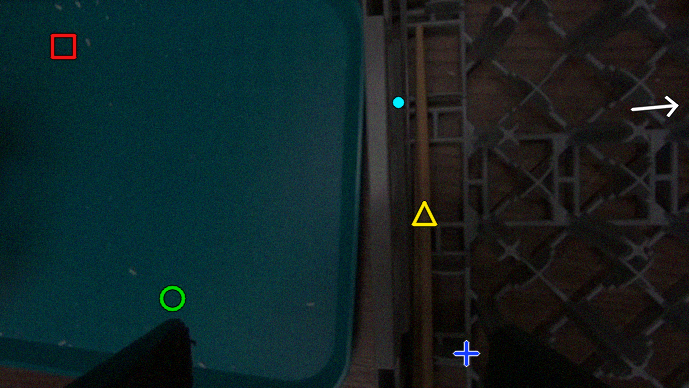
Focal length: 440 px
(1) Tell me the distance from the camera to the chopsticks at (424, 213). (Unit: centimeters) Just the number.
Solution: 26.4
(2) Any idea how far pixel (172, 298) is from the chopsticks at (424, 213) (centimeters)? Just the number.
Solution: 20.2
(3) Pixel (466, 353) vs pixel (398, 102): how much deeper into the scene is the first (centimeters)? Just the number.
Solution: 5.3
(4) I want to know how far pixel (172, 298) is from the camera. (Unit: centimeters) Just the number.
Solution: 33.3
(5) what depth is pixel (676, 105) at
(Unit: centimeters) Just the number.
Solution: 26.1
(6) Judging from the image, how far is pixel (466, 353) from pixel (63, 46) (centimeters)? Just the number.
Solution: 36.6
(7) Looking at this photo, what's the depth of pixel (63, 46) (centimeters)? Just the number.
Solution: 33.0
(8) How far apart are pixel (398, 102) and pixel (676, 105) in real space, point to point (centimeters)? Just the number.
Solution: 17.2
